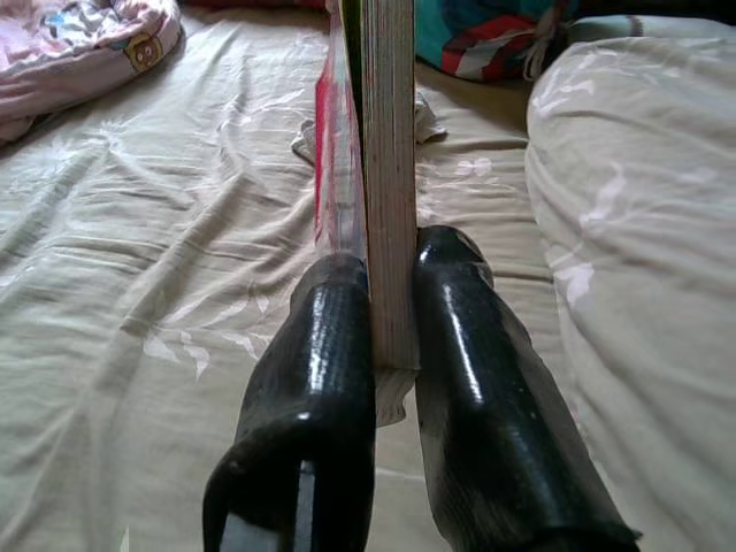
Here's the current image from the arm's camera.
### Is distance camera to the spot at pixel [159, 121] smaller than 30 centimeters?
No

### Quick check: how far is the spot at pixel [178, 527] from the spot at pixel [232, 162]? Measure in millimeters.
402 millimeters

